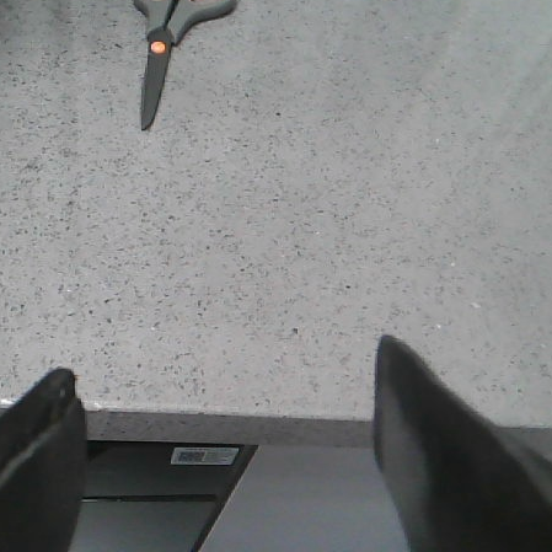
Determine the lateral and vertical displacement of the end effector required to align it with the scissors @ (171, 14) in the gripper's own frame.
44 mm left / 71 mm up
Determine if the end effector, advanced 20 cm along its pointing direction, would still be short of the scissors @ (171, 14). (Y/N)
Y
